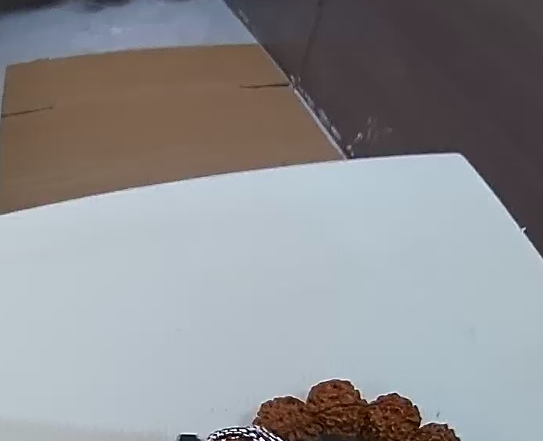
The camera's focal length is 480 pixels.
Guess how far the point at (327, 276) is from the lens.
Around 18.0 cm.
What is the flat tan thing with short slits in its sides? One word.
Cardboard
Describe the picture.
A white surface fills much of the view, with a tan sheet beyond it, a dark area at the right, and rough brown round objects at the bottom edge.
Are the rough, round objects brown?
Yes, the rough, round objects are brown.
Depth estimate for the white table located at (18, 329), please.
Around 14.0 cm.
